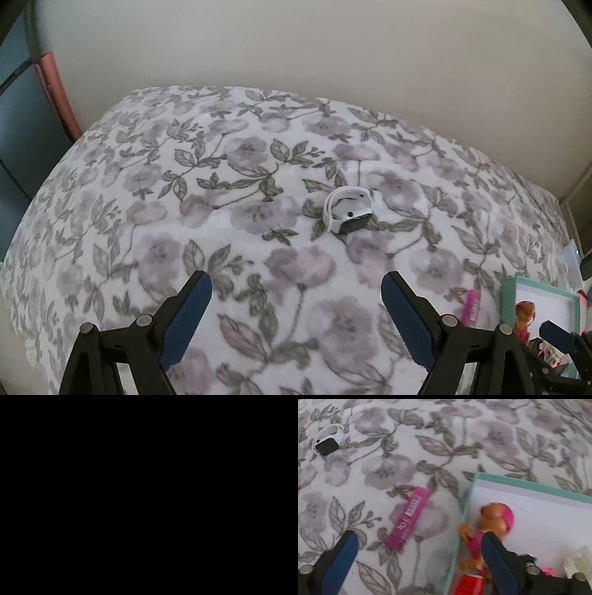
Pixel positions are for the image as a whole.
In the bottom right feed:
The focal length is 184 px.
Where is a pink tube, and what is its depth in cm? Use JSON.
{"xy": [410, 518], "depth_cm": 20.7}
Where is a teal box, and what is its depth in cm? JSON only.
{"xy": [548, 494], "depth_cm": 18.5}
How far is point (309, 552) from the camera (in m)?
0.209
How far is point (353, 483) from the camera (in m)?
0.251
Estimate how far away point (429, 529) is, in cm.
20.7
